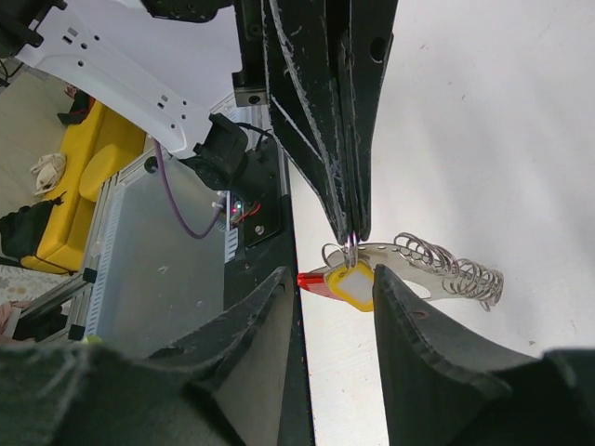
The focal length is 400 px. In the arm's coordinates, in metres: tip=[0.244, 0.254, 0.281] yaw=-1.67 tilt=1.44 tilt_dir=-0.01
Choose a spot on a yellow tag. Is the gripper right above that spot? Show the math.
Yellow tag: pixel (350, 282)
Where the gripper would land: (503, 381)
Offset right in the image ≈ -0.016 m
Offset up in the image ≈ 0.016 m
Image right, in the arm's axes = (cos(yaw), sin(yaw)) = (cos(-1.67), sin(-1.67)) = (-0.099, -0.995)
Image up, in the arm's axes = (-sin(yaw), cos(yaw)) = (0.995, -0.099)
Move = offset right × image right + offset up × image up = -0.016 × (-0.099, -0.995) + 0.016 × (0.995, -0.099) = (0.018, 0.014) m
Target = tip + move = (0.244, 0.254) + (0.018, 0.014) = (0.262, 0.268) m
Distance to move = √(0.018² + 0.014²) = 0.023 m
Lined up (within 0.02 m)? 0.023 ≥ 0.02, so no
